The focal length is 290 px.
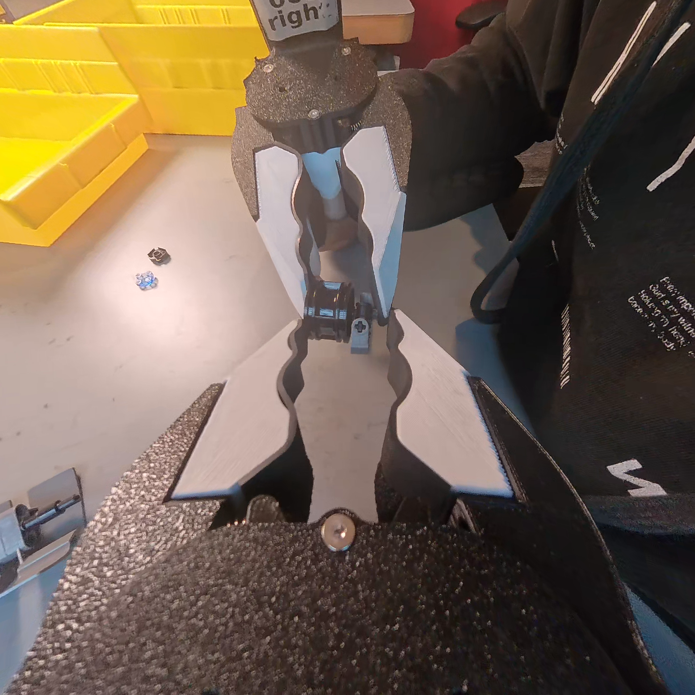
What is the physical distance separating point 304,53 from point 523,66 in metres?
0.214

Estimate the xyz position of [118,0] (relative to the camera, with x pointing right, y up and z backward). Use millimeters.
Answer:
(-312, 473, -397)

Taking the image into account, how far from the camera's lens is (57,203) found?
0.259 metres

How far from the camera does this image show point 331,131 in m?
0.162

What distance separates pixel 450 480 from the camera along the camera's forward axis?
64 millimetres

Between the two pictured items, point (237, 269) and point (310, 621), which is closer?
point (310, 621)

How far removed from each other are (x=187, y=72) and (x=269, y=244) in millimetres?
333

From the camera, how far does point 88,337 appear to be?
221mm

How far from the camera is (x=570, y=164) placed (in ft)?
0.447

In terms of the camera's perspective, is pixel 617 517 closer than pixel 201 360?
Yes

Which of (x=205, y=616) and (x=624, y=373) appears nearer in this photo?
(x=205, y=616)

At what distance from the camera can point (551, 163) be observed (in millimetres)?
201

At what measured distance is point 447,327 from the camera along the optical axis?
0.220 m

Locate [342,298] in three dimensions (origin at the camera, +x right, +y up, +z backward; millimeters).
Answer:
(-2, 24, -140)

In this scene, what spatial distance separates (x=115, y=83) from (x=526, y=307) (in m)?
0.470

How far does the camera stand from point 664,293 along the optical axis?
4.21 inches

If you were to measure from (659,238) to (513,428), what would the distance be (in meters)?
0.098
